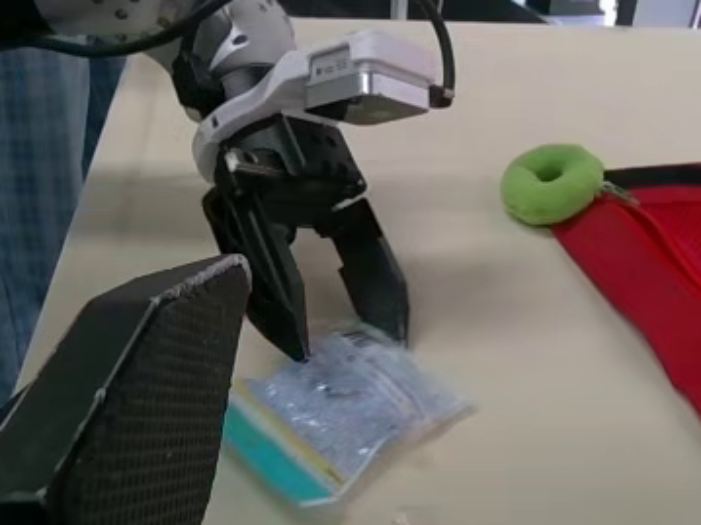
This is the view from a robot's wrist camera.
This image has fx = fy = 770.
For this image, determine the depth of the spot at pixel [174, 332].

79 mm

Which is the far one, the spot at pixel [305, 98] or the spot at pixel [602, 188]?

the spot at pixel [602, 188]

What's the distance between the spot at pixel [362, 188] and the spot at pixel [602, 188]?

163 mm

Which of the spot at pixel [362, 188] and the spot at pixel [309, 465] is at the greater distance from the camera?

the spot at pixel [362, 188]

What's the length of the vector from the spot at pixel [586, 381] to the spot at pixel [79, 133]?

651 mm

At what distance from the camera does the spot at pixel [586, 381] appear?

327 mm

